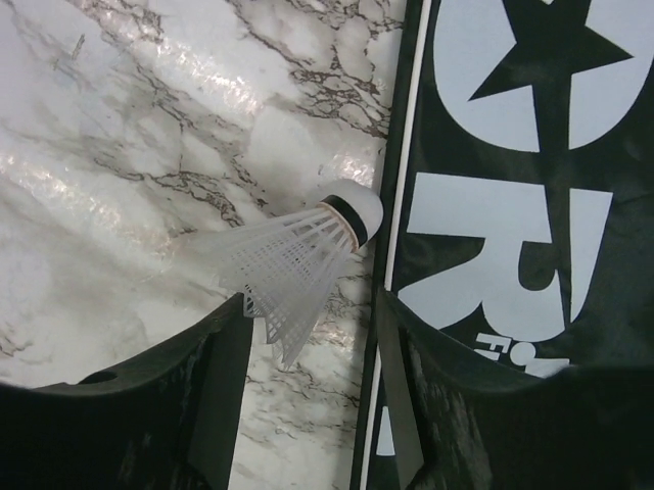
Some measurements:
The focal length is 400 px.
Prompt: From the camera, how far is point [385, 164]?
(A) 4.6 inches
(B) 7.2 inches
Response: (B) 7.2 inches

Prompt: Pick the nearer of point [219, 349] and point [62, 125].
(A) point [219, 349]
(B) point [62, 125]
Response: (A) point [219, 349]

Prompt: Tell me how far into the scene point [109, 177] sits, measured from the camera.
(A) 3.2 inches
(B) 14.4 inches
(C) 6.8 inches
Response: (C) 6.8 inches

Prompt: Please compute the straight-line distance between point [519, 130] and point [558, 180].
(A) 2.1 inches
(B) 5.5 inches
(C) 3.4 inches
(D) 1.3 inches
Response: (D) 1.3 inches

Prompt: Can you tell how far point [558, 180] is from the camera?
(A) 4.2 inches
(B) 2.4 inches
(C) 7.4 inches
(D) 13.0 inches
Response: (C) 7.4 inches

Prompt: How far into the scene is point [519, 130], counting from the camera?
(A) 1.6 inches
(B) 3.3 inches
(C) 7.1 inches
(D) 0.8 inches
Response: (C) 7.1 inches

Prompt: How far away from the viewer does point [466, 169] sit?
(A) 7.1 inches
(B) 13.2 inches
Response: (A) 7.1 inches

